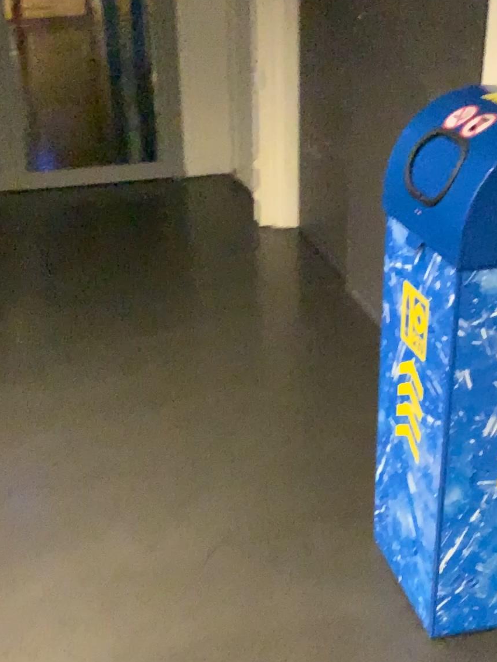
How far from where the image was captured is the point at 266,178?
4482mm

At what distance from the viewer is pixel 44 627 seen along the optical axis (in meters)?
2.04

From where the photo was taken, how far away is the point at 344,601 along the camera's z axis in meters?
2.11

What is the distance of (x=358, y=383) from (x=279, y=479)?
0.60 m

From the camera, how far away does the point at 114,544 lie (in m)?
2.33

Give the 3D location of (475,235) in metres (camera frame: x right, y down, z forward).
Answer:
(0.39, -0.16, 1.62)

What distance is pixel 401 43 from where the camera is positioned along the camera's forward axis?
2883 millimetres

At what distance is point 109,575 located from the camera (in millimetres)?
2213

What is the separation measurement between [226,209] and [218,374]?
1.92 m

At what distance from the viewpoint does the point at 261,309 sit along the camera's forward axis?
3678 mm

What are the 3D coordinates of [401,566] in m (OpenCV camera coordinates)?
(0.32, 0.50, 1.93)

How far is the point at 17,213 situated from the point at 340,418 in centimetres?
276

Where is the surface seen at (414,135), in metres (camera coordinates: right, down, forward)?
(0.32, -0.37, 1.80)

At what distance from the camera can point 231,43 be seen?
483cm

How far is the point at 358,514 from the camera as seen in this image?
95.7 inches
